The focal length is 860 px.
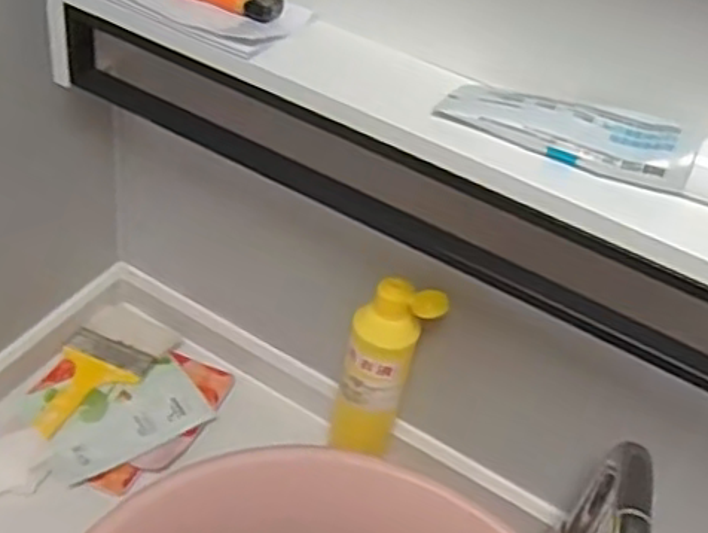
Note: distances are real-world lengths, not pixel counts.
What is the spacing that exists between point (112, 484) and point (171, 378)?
0.124 m

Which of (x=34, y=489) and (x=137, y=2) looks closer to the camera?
(x=137, y=2)

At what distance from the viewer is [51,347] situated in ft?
2.762

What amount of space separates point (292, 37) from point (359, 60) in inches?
1.91

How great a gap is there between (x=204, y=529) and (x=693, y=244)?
393mm

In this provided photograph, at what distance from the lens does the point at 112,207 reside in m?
0.879

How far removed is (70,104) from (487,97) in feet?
1.354

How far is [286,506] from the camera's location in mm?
667

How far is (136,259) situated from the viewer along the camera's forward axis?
931mm

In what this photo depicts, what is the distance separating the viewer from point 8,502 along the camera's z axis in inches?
28.47

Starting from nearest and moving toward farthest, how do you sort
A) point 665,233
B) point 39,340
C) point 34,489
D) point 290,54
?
point 665,233, point 290,54, point 34,489, point 39,340

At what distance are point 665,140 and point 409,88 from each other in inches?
5.93

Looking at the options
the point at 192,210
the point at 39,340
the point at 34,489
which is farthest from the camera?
the point at 192,210

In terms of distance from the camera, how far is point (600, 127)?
50.0 cm

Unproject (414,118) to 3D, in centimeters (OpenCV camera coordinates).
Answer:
(3.6, -8.9, 52.1)

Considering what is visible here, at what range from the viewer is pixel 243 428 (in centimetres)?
84.5

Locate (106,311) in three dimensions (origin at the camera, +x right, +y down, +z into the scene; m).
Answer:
(-0.266, 0.049, 0.907)

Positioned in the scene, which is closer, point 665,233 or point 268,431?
point 665,233

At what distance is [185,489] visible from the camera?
0.618 m

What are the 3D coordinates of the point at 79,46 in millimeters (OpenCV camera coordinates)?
(-208, -166, 634)

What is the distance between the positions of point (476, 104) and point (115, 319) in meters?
0.527

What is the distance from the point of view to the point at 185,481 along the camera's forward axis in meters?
0.618

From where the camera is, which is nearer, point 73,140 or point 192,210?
point 73,140
